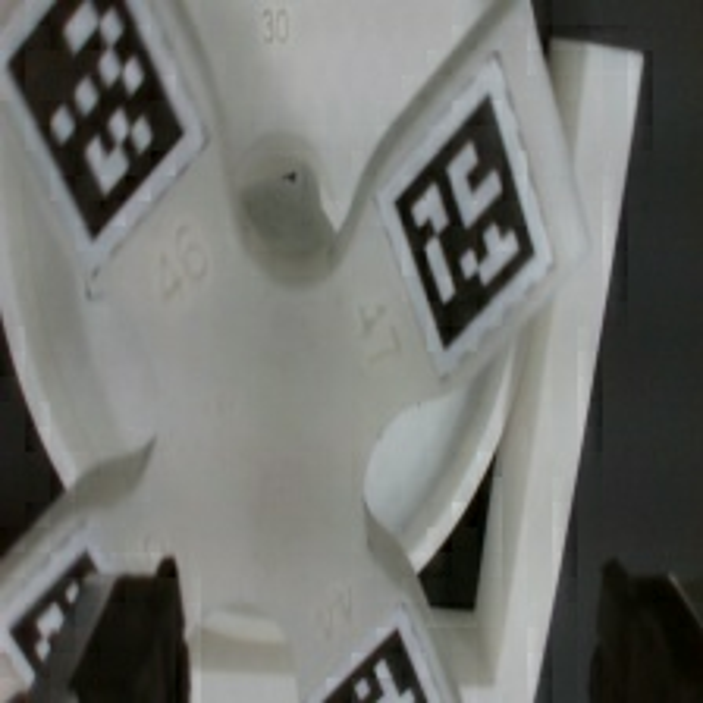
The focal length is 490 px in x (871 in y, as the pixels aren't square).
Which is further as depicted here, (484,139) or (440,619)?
(440,619)

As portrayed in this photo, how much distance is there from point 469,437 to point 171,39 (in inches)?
6.36

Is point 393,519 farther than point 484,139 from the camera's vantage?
Yes

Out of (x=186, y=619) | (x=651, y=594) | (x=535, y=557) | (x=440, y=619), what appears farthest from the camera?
(x=440, y=619)

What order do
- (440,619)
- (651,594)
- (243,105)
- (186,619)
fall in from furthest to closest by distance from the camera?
(440,619), (243,105), (186,619), (651,594)

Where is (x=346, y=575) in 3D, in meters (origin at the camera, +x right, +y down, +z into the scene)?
(-0.002, 0.026, 0.100)

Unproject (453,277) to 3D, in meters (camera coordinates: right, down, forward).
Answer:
(0.017, -0.007, 0.089)

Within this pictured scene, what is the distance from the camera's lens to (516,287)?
0.296 feet

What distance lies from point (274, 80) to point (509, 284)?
12.0 cm

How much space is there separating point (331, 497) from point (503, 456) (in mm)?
140

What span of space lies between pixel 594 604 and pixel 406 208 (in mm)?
219

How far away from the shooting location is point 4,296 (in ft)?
0.58

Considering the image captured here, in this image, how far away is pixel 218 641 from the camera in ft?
0.68

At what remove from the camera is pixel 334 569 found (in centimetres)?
9.9

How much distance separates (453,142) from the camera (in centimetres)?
8.4

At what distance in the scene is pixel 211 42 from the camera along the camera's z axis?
0.586 ft

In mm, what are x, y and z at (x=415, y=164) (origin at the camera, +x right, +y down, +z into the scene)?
(10, -17, 84)

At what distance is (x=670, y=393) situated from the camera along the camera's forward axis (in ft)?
0.76

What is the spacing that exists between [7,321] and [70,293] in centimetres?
2.1

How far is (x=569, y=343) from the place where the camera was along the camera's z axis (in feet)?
0.60

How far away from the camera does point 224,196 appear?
0.269 feet

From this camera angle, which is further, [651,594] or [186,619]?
[186,619]

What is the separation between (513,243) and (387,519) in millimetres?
145
